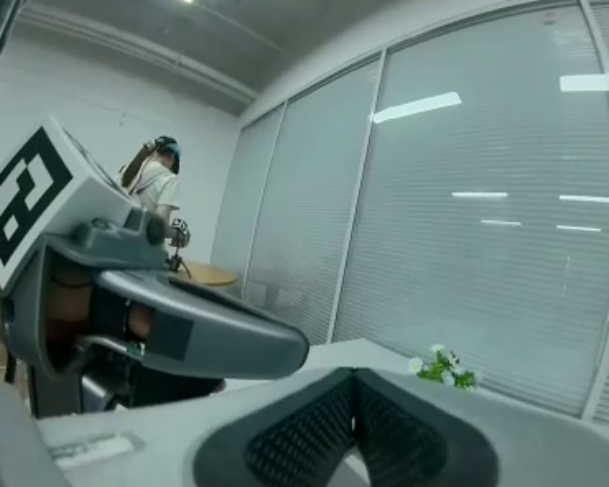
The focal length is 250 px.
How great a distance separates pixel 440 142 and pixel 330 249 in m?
0.770

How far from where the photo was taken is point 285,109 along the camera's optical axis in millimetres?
2118

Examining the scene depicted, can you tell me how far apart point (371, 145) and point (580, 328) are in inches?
47.18

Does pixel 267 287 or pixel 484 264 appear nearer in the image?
pixel 484 264

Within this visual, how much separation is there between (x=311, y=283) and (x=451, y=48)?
1.462 m

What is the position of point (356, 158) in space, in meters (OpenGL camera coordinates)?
(0.273, 0.466, -1.304)

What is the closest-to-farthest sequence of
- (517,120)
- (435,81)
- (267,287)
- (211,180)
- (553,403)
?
(553,403)
(517,120)
(435,81)
(267,287)
(211,180)

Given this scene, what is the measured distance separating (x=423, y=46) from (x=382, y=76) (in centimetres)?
28.8

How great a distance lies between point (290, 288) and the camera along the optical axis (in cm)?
159.0

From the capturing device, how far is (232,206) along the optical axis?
2680mm

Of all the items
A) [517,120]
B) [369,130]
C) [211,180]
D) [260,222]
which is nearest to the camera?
[517,120]

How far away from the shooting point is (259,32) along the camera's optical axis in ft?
8.370

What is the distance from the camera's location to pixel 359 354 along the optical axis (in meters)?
0.851

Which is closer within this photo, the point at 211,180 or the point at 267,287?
the point at 267,287

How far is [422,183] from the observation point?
0.954 metres

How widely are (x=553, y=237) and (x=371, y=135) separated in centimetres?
99.8

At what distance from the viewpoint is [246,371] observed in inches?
4.44

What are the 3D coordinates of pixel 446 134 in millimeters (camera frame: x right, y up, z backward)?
(580, 470, -886)

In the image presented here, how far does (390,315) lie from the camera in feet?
3.211

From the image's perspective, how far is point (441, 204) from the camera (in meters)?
0.868

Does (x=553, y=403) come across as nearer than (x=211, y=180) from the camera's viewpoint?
Yes

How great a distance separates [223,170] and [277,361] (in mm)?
3167

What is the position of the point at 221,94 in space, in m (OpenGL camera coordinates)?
(-1.070, 1.795, -2.819)
